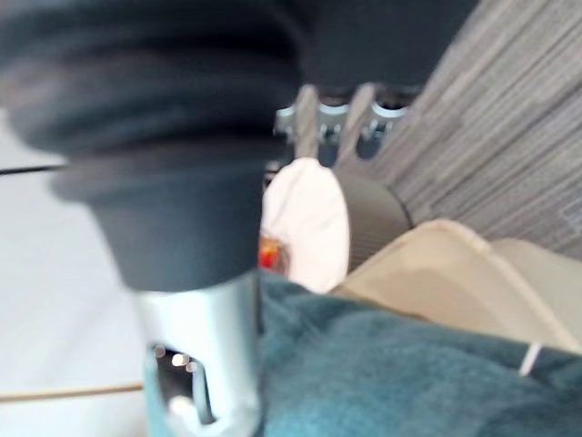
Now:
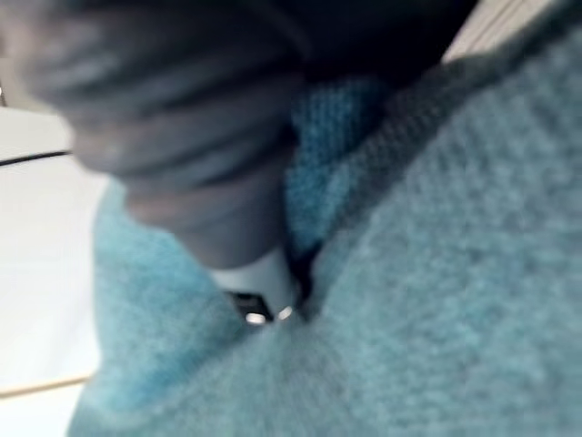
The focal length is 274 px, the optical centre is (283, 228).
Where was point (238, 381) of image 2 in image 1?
out of view
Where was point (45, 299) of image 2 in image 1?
[55, 317]
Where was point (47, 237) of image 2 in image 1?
[70, 255]
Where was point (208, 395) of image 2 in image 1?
out of view
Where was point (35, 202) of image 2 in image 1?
[66, 220]
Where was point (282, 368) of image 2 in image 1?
out of view
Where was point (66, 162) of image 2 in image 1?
hidden
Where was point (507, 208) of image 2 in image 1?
out of view
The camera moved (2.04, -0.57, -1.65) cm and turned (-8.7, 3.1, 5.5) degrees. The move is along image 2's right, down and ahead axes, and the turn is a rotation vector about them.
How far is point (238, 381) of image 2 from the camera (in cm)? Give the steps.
Match in image 1: out of view, so can't triangulate
Estimated depth ~ 9.3 cm
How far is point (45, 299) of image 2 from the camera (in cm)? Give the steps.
Match in image 1: (55, 317)
Lens distortion: small
Without the rotation = (55, 317) rotated by (8.7, -3.1, -5.5) degrees = (47, 298)
Parallax in x = 47 - 45 = 2 px, too small to triangulate
Estimated depth ~ 85.3 cm
